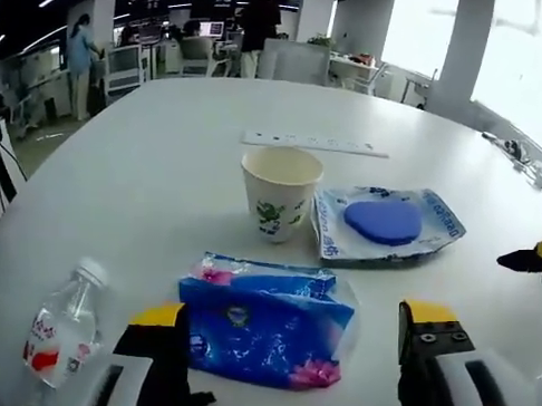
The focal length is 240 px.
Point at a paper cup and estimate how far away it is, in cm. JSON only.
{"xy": [284, 205], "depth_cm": 20.3}
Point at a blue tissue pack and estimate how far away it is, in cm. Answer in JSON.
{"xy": [268, 322], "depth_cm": 15.9}
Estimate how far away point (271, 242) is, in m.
0.241
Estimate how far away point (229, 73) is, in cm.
250.0
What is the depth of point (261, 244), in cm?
23.7
